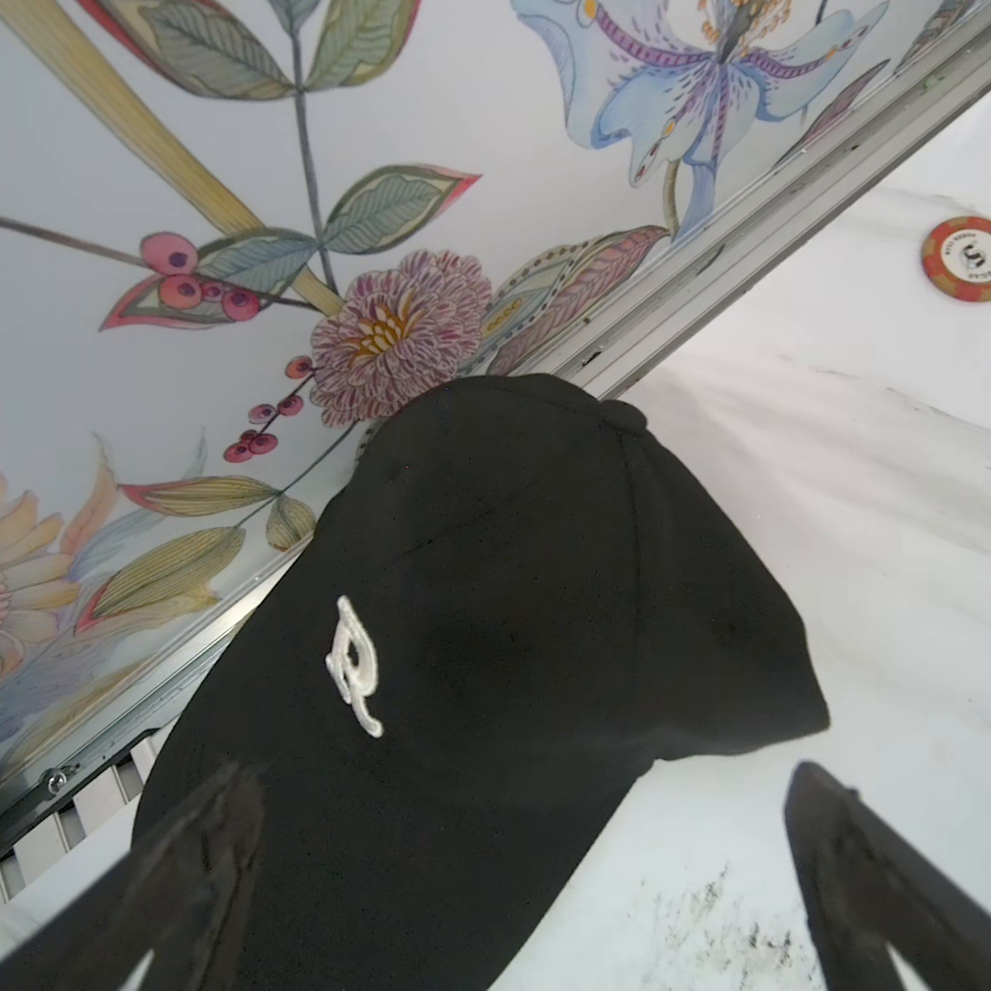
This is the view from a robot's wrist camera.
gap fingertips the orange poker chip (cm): 28.1
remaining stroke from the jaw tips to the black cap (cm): 4.8
